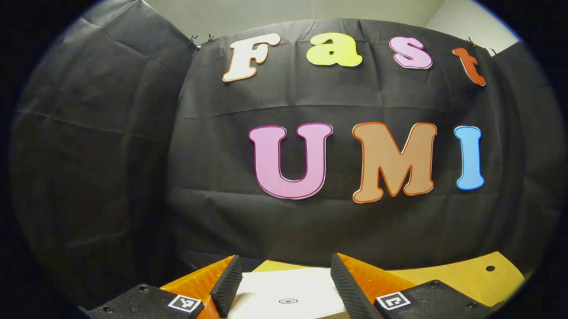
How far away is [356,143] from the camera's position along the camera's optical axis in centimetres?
57.0

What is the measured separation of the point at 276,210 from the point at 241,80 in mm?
613

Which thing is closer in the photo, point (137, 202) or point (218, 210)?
point (137, 202)

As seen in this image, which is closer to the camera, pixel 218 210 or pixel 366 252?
pixel 366 252

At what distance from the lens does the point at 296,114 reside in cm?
63.2

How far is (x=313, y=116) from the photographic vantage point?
61.5 cm

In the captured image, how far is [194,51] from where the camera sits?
840 mm

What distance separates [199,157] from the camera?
0.732 meters

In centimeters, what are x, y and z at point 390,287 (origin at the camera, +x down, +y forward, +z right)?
(8.8, 7.4, 6.5)

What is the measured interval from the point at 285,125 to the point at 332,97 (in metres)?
0.202

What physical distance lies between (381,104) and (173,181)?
3.024 feet

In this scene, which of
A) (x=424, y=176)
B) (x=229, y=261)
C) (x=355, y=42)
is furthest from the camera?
(x=355, y=42)

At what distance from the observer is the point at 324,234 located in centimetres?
60.6

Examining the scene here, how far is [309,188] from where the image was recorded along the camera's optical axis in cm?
61.3

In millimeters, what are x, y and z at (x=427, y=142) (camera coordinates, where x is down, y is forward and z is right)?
(-73, 504, 492)

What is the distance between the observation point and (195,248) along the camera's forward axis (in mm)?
736

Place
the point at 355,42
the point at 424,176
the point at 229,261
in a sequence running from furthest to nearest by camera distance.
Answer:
the point at 355,42, the point at 424,176, the point at 229,261

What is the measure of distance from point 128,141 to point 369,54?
0.973 m

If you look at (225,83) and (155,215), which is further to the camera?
(225,83)

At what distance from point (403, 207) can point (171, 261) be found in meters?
1.042

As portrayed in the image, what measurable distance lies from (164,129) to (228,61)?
46.9cm

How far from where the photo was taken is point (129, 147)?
0.488 m

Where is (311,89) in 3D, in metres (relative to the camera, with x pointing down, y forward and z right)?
(-0.289, 0.630, 0.098)
